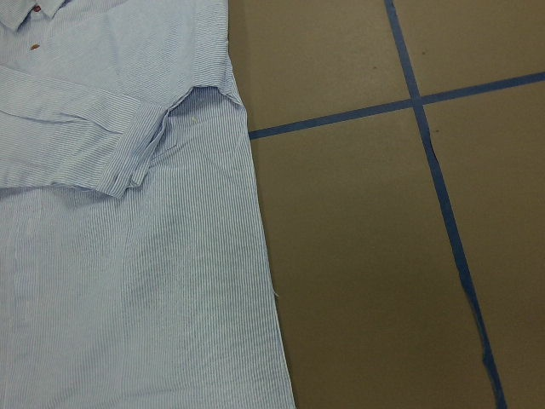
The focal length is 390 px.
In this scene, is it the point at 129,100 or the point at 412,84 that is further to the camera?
the point at 129,100

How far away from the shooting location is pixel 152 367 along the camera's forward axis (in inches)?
14.74

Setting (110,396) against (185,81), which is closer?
(110,396)

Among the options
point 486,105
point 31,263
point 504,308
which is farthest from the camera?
point 31,263

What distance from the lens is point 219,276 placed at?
393 millimetres

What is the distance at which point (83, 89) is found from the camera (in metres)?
0.49

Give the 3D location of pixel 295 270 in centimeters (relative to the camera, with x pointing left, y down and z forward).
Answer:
(-2.1, 6.6, 38.3)

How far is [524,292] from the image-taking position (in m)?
0.34

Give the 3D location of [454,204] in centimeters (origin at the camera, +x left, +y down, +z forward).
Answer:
(-17.2, 0.1, 37.6)

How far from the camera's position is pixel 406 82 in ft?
1.39

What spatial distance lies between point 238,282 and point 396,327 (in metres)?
0.15

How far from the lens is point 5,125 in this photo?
0.50m

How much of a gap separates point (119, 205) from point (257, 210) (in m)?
0.15

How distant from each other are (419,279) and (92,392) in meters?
0.33

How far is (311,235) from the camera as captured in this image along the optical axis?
1.282 feet

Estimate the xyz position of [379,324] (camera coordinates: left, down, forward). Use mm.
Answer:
(-96, 109, 356)

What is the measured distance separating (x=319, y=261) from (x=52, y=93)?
401mm

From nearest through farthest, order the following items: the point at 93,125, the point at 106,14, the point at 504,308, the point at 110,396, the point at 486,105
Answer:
the point at 504,308 → the point at 110,396 → the point at 486,105 → the point at 93,125 → the point at 106,14

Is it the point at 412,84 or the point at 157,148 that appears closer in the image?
the point at 412,84

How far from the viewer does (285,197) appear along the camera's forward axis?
0.41m

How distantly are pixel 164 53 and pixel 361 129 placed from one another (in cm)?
26.6

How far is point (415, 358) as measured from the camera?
342 mm

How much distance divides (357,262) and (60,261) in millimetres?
313
